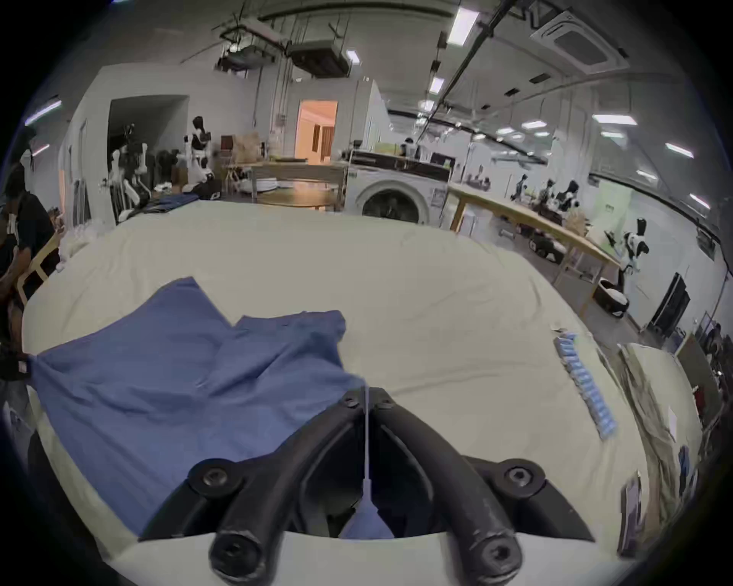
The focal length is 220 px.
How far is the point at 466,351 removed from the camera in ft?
1.05

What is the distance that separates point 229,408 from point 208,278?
12.19 inches

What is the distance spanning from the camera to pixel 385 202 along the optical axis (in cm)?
123.6

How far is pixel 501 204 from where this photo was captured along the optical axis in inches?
41.58

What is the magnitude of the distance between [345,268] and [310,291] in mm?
115

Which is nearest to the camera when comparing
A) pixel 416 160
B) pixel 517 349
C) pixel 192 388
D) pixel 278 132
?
pixel 192 388

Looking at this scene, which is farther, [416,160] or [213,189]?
[213,189]

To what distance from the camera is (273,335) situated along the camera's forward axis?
27.2 cm

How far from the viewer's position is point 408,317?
1.210 feet

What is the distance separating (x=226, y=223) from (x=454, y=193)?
3.808ft

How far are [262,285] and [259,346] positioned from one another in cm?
16.7

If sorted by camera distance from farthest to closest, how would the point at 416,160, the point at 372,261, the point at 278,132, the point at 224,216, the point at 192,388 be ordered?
the point at 278,132 → the point at 416,160 → the point at 224,216 → the point at 372,261 → the point at 192,388

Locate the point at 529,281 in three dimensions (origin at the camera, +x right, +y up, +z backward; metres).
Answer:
(0.547, 0.039, -0.595)

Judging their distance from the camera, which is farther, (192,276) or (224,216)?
(224,216)

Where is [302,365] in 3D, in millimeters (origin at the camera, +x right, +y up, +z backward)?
(-75, -84, -237)

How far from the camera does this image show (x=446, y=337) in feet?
1.11

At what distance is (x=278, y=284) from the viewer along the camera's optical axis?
396 mm

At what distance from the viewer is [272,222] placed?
2.245 ft

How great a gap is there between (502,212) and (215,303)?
141.0 centimetres

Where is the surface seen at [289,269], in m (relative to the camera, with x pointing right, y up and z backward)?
(-0.164, 0.050, -0.444)

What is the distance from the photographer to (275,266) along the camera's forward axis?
1.464 ft

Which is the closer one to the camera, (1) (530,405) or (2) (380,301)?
(1) (530,405)

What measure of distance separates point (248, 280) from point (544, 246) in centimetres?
423.4
